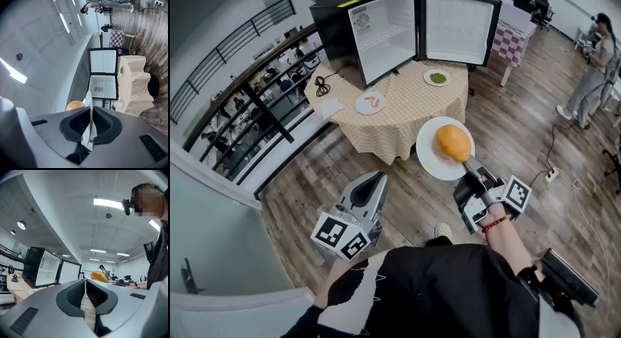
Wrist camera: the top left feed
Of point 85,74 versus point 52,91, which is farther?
point 85,74

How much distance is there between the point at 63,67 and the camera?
279.4 centimetres

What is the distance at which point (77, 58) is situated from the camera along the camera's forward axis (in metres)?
2.763

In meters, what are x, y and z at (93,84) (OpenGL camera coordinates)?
(0.178, -0.017, -0.968)

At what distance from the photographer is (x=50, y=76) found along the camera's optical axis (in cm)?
276.8

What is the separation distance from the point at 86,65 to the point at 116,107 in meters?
4.899

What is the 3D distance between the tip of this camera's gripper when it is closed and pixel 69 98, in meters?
1.938

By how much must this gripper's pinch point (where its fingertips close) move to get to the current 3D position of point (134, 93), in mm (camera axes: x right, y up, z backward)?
(417, -33, -185)

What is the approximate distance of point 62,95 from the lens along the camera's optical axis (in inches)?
77.70

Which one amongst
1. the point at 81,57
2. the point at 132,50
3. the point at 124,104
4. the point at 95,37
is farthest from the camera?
the point at 95,37

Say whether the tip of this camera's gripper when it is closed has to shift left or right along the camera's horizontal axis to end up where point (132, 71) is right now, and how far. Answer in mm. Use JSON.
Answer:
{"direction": "right", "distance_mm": 430}

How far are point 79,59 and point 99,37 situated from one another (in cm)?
376.9

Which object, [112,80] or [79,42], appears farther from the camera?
[79,42]

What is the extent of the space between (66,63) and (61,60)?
0.637m

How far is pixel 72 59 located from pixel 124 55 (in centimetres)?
279.7

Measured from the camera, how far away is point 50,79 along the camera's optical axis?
268.7 centimetres

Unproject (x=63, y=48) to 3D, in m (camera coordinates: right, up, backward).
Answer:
(-1.579, 2.579, -3.158)

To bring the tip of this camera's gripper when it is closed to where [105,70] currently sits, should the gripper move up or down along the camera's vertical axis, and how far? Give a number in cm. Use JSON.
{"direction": "up", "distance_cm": 26.4}

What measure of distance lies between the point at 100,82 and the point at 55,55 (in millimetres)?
3311

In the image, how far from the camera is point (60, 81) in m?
2.340

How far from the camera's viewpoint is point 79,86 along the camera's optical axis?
443.2 cm

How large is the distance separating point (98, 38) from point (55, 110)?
21.032 ft

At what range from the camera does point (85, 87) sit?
536.1cm

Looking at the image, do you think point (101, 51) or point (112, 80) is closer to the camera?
point (101, 51)

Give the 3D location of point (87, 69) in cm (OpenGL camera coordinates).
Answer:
(31.1, 148.2, -513.4)

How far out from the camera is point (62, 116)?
0.060 meters

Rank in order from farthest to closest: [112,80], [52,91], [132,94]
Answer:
[52,91], [112,80], [132,94]
